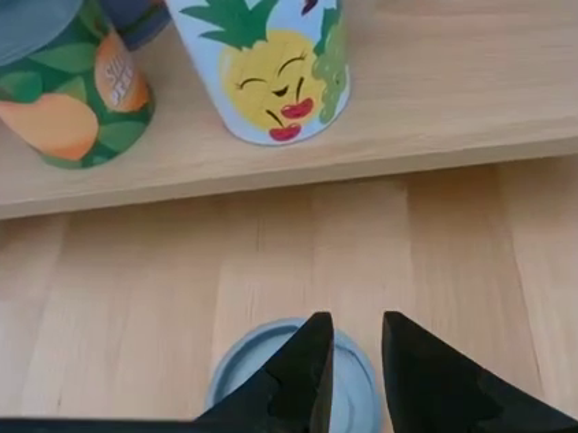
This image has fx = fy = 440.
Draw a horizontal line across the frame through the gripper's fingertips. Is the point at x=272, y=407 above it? no
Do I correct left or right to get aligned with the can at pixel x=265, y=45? left
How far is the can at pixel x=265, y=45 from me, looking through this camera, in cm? 14.9
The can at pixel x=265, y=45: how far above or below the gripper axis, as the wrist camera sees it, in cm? up by 7.0
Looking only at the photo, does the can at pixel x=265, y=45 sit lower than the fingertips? no
